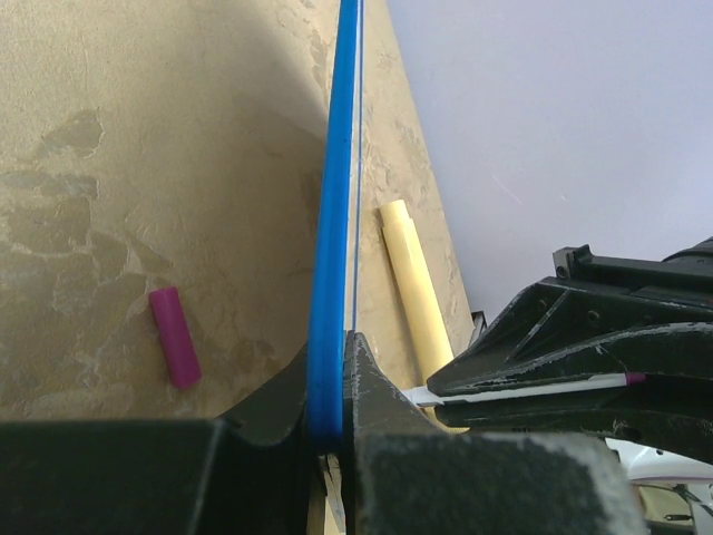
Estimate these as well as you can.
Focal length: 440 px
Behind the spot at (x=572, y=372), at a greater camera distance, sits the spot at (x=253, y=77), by 10 cm.
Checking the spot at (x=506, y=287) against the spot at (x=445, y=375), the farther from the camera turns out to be the spot at (x=506, y=287).
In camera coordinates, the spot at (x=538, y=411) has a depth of 19 cm.
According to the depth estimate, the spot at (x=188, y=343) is 18 cm from the camera.
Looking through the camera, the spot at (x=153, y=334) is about 18 cm away.
